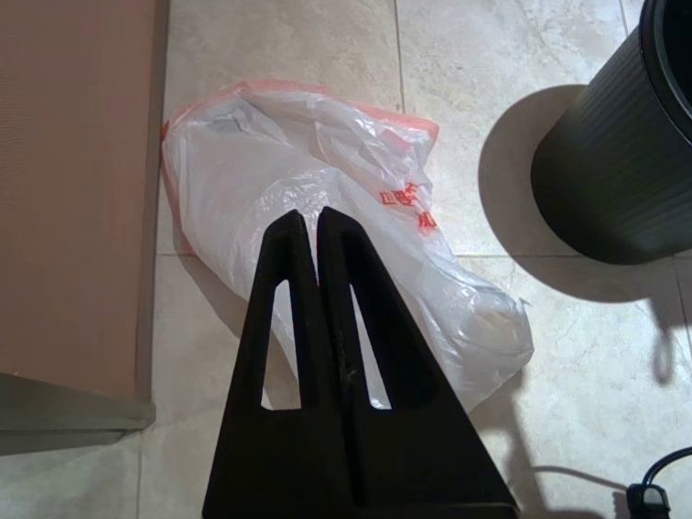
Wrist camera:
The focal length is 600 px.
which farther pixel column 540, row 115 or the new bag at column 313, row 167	pixel column 540, row 115
